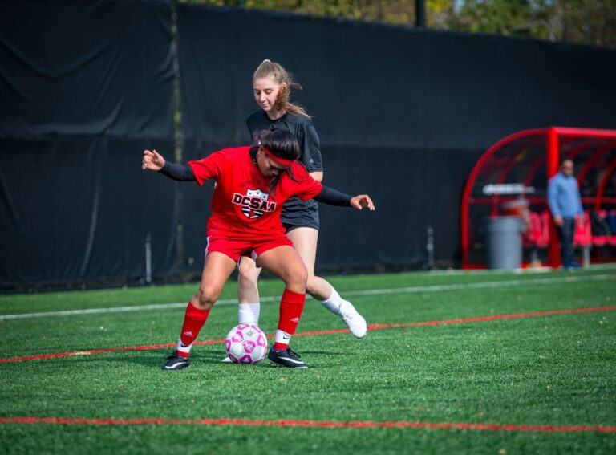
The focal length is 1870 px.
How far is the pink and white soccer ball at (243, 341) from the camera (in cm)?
1298.4
